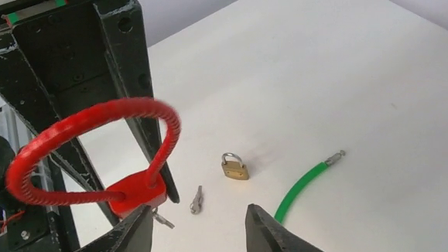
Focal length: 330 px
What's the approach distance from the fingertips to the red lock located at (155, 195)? 3 cm
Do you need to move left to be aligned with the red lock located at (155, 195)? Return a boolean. True
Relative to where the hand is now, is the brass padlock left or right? Right
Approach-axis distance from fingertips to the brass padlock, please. 23 cm
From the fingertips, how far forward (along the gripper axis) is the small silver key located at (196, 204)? 19 cm
